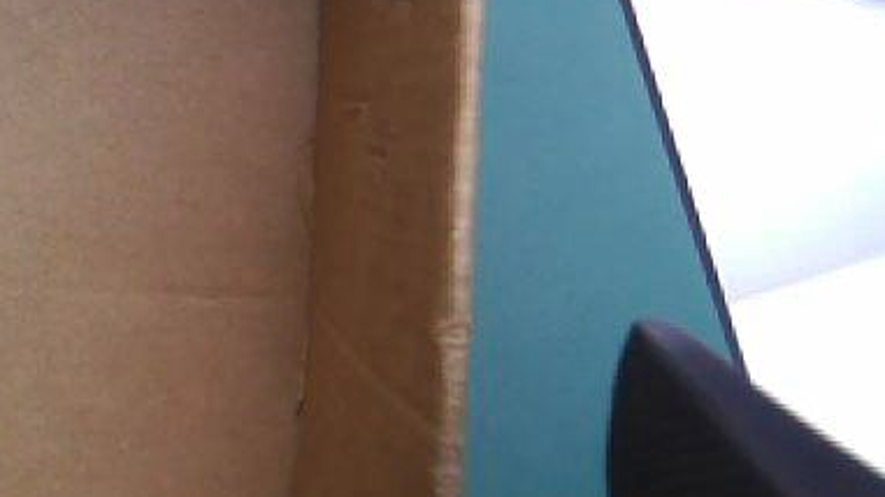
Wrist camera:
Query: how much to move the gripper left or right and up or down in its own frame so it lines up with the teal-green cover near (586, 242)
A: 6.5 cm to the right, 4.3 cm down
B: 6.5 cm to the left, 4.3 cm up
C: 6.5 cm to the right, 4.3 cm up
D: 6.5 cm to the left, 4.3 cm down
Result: A
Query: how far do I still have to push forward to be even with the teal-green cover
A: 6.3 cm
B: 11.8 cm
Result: B
